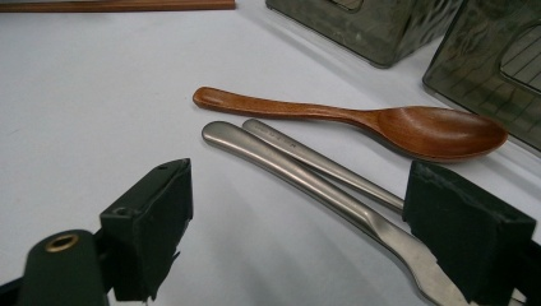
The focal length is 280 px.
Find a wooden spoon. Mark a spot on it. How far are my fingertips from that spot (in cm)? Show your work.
Where the fingertips would meet: pixel (291, 174), depth: about 11.2 cm
Wooden spoon: pixel (442, 135), depth: about 15.3 cm
Ahead = object depth - fingertip depth = 15.3 - 11.2 = 4.1 cm
Right of the fingertips: about 8.7 cm
Down from the fingertips: about -1.8 cm
Straight-line distance = sqrt(ahead^2 + right^2 + down^2) = sqrt(4.1^2 + 8.7^2 + (-1.8)^2) = 9.8 cm
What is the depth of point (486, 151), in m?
0.145
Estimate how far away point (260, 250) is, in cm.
12.7
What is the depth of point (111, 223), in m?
0.059
